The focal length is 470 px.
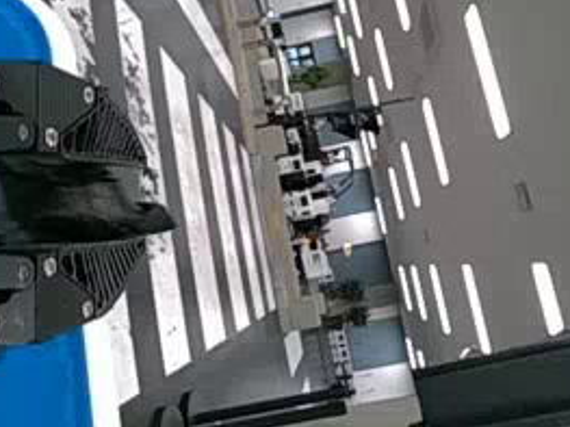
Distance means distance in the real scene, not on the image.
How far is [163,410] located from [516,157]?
330.9cm

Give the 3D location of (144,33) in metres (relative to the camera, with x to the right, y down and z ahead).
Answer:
(-0.964, -1.235, 3.190)

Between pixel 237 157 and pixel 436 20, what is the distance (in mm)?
2753

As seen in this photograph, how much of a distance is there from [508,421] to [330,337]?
10.128 meters

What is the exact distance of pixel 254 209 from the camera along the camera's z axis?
6.179 metres

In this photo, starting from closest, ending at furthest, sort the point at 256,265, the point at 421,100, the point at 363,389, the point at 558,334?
the point at 558,334 → the point at 256,265 → the point at 421,100 → the point at 363,389

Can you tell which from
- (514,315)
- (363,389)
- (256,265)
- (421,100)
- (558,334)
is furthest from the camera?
(363,389)

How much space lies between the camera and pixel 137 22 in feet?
10.163

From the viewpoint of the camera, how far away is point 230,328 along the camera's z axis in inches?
148.80

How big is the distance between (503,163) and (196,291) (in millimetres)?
2923

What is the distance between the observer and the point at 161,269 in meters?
2.596

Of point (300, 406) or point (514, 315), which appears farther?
point (514, 315)

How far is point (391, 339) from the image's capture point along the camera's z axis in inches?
433.75

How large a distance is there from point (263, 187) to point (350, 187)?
474.1cm

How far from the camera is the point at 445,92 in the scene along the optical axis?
5.356m

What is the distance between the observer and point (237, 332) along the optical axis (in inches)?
155.22

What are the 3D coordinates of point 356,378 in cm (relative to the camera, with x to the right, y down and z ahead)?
(167.4, 384.8, 1100.3)

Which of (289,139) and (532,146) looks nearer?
(532,146)

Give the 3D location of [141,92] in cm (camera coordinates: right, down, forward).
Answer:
(-88.8, -75.7, 291.0)

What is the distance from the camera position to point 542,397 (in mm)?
1415

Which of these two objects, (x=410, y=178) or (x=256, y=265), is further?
(x=410, y=178)

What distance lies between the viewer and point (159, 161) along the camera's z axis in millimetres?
2941

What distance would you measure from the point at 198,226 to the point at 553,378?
8.415 ft
